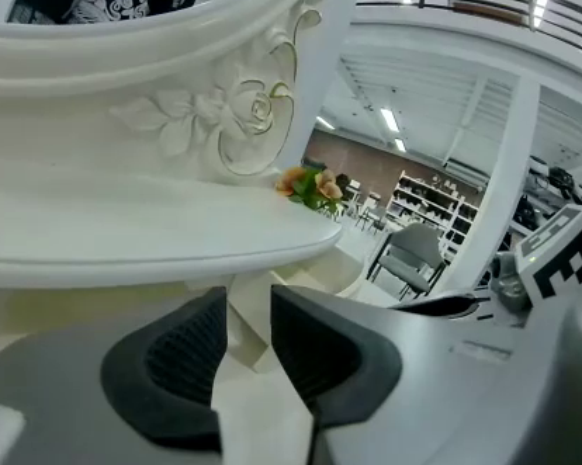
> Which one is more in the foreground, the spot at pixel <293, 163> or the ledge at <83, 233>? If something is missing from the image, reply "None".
ledge at <83, 233>
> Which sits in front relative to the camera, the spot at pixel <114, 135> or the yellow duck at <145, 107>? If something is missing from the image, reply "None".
None
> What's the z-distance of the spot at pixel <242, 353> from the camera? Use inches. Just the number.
7.1
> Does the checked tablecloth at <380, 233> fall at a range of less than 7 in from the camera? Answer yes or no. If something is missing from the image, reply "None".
None
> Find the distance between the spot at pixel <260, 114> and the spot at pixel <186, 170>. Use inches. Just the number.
3.9
